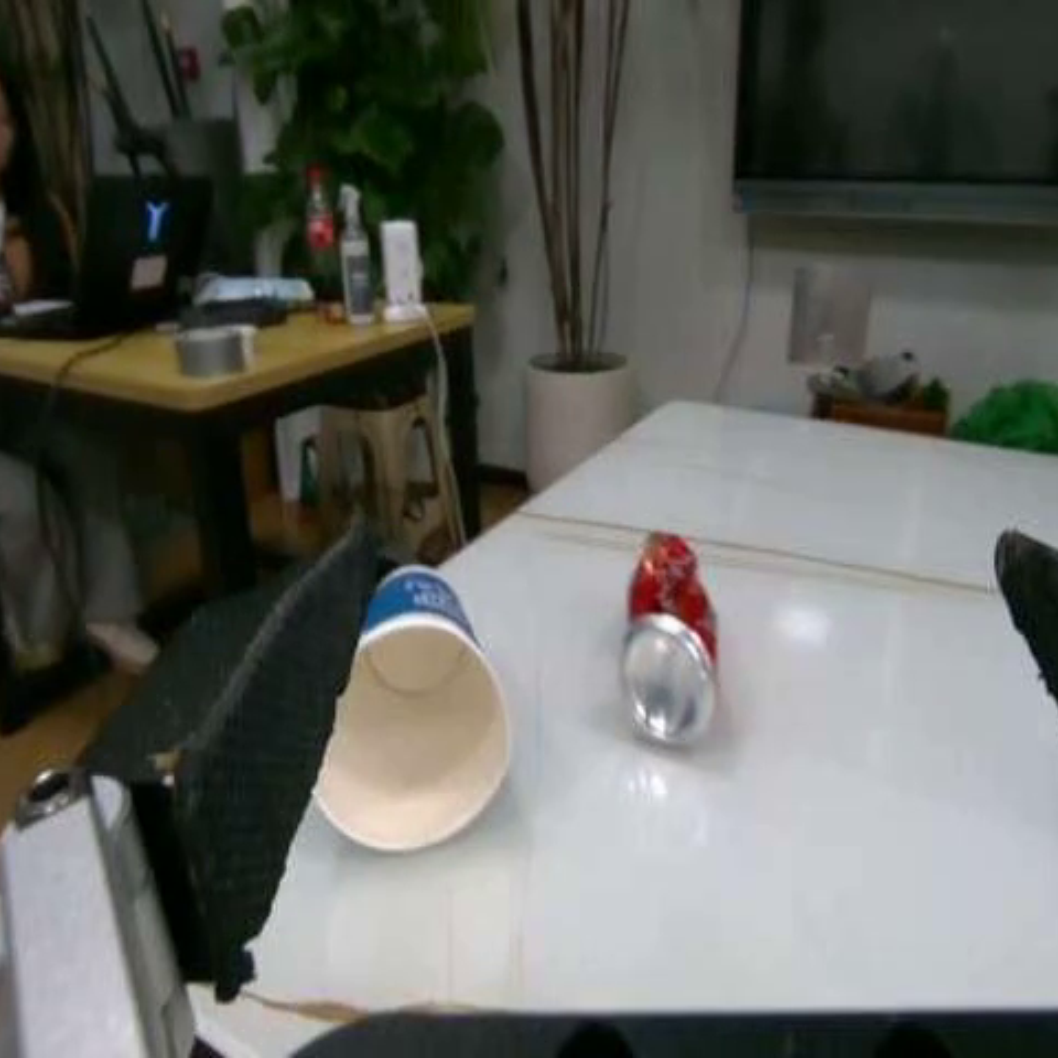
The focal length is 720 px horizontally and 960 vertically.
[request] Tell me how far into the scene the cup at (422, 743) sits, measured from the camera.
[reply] about 34.2 centimeters
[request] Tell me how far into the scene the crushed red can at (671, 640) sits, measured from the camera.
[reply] about 36.8 centimeters
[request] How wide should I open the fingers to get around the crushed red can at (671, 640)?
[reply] about 4.8 centimeters
